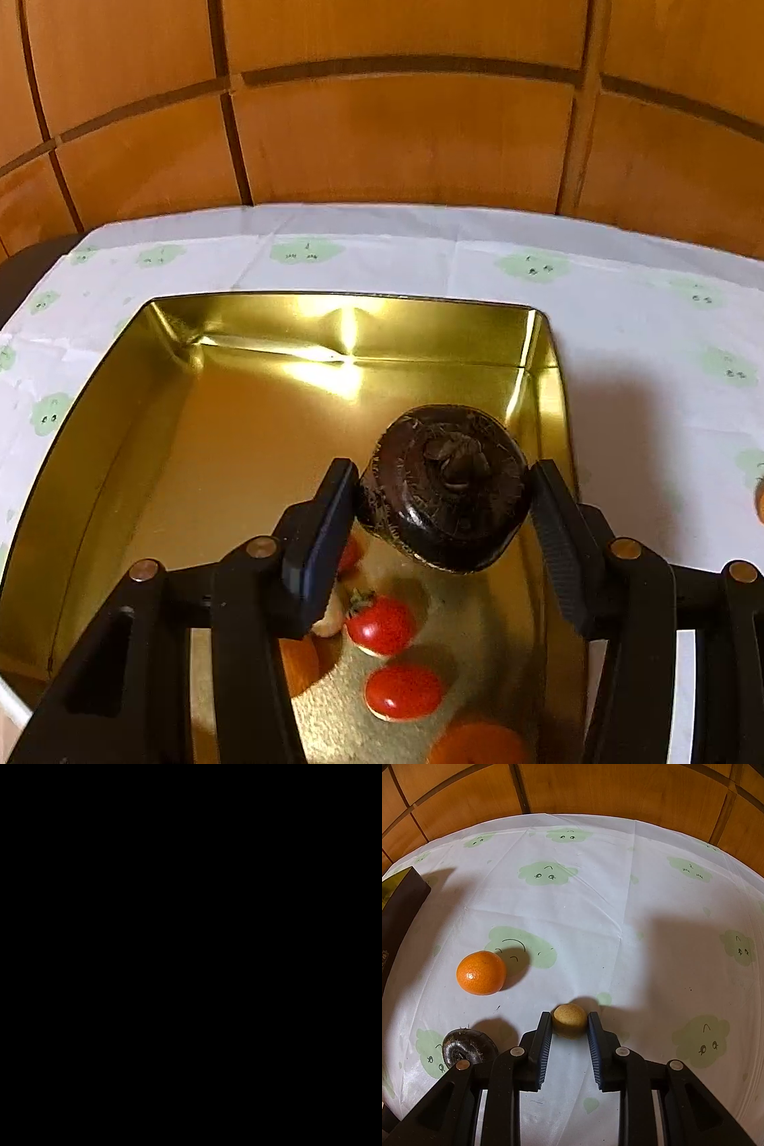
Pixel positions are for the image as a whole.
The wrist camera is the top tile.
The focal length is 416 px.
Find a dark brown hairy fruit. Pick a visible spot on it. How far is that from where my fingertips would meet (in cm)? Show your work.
Where the fingertips would meet: pixel (438, 462), depth ~ 13.1 cm
Dark brown hairy fruit: pixel (441, 487), depth ~ 10.0 cm
Ahead = object depth - fingertip depth = 10.0 - 13.1 = -3.1 cm
Right of the fingertips ~ 0.1 cm
Down from the fingertips ~ -0.1 cm
Distance = sqrt(ahead**2 + right**2 + down**2) = sqrt((-3.1)**2 + 0.1**2 + (-0.1)**2) = 3.1 cm
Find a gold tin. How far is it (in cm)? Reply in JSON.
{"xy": [335, 318], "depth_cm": 24.9}
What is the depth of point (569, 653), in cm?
12.5
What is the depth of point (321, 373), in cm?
26.3
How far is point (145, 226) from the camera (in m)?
0.435
